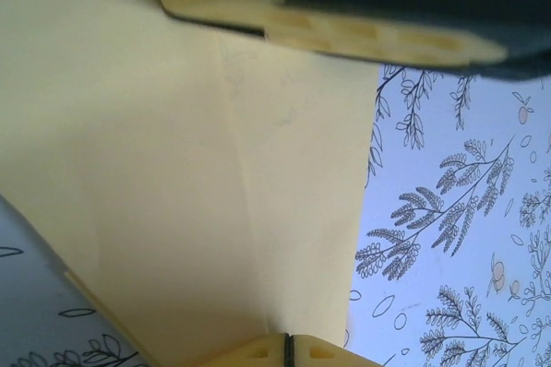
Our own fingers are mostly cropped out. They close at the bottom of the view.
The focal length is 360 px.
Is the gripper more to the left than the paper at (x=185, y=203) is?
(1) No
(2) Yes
1
